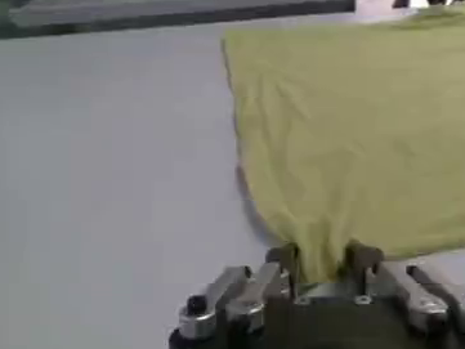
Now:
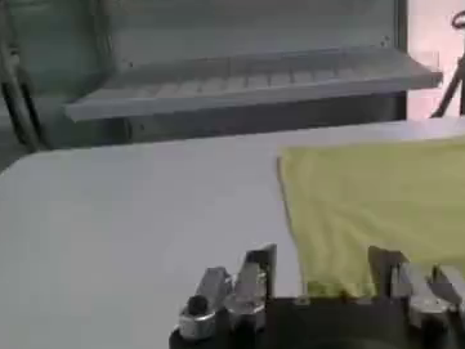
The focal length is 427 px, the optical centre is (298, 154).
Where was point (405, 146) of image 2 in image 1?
[335, 29]
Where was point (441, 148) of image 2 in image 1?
[366, 31]
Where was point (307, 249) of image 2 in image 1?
[243, 96]
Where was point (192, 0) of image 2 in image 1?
out of view
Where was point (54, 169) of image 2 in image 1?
[11, 52]
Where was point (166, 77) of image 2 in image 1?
out of view
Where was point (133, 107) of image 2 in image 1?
[81, 13]
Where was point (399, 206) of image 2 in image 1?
[323, 68]
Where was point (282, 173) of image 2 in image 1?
[225, 49]
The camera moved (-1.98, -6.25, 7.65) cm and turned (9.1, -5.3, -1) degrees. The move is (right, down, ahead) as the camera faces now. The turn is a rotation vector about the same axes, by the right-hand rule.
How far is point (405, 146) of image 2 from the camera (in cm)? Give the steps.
Same point in image 1: (335, 29)
Lens distortion: small
Without the rotation = (335, 29) rotated by (-9.1, 5.3, 1) degrees = (375, 100)
Disparity in y = 100 - 146 = -46 px
Pixels from centre = 100 - 154 = -54 px
Depth = (focal length · move down - pixels from centre · move ahead) / disparity = (427 · (-6.25) - (-54) · 7.65) / (-46) = (-2668.75 - (-413.1)) / (-46) = -2255.65 / (-46) = 49.0 cm
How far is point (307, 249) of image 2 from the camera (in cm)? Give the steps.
Same point in image 1: (243, 96)
Lens distortion: small
Without the rotation = (243, 96) rotated by (-9.1, 5.3, 1) degrees = (284, 164)
Disparity in y = 164 - 249 = -85 px
Pixels from centre = 164 - 154 = 10 px
Depth = (focal length · move down - pixels from centre · move ahead) / disparity = (427 · (-6.25) - 10 · 7.65) / (-85) = (-2668.75 - 76.5) / (-85) = -2745.25 / (-85) = 32.3 cm
